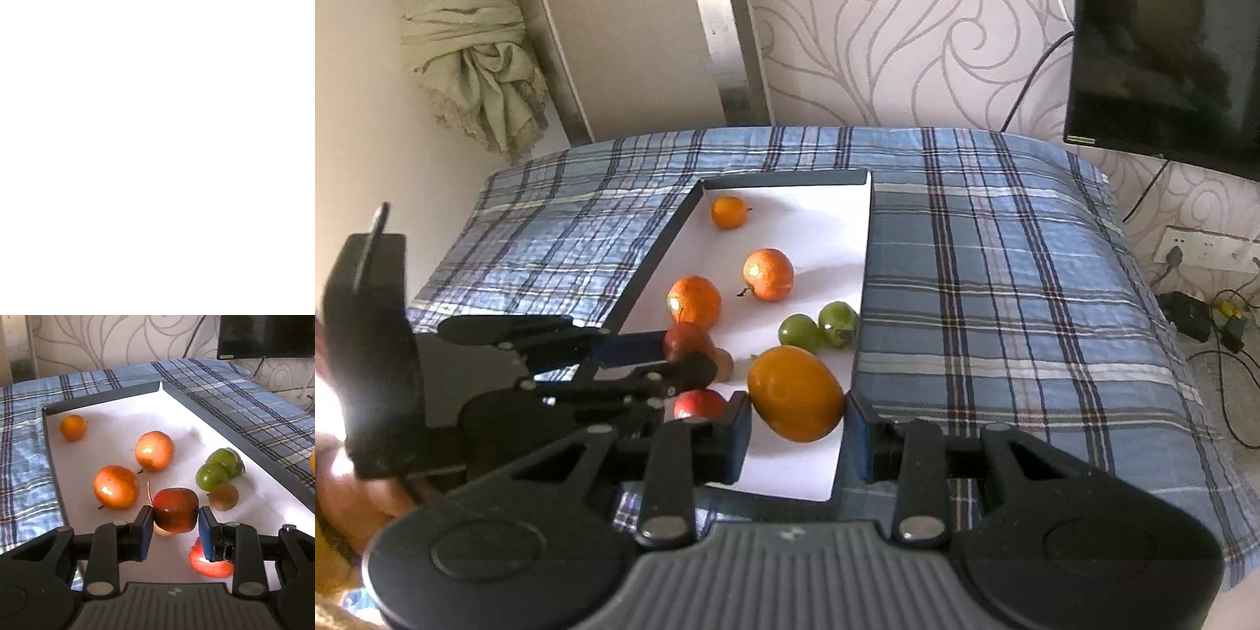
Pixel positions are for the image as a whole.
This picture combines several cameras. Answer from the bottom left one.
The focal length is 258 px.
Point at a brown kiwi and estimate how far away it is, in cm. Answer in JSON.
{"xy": [223, 497], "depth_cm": 21.2}
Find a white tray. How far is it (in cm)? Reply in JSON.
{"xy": [115, 398], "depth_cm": 34.2}
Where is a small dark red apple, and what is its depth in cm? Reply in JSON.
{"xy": [176, 510], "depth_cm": 14.9}
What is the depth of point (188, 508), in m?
0.15
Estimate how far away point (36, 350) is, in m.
0.50
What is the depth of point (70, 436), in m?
0.29
